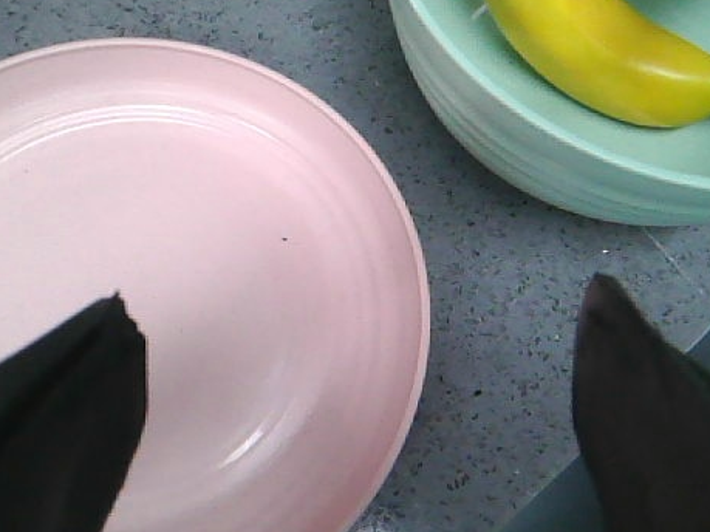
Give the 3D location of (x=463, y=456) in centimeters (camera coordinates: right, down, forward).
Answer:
(3.7, 6.5, 26.8)

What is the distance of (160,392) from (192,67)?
0.118 m

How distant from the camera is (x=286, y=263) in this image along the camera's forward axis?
277 millimetres

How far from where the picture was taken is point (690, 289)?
0.977ft

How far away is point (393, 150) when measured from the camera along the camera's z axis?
0.988 feet

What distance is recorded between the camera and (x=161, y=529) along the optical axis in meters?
0.245

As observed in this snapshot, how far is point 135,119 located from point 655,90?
7.59 inches

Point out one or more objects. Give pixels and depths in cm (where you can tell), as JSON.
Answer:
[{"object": "bowl", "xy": [505, 149], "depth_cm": 21.4}, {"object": "plate", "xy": [119, 288]}]

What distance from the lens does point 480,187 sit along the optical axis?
0.984 feet

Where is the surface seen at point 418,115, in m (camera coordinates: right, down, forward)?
(0.026, -0.062, 0.307)

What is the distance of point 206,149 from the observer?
0.939ft

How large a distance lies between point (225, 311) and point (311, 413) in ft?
0.152

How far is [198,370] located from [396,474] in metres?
0.075

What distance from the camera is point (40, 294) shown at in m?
0.264

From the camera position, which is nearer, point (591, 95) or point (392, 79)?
point (591, 95)

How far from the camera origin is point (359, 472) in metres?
0.241

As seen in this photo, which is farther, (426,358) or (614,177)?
(426,358)

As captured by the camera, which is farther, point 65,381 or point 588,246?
point 588,246
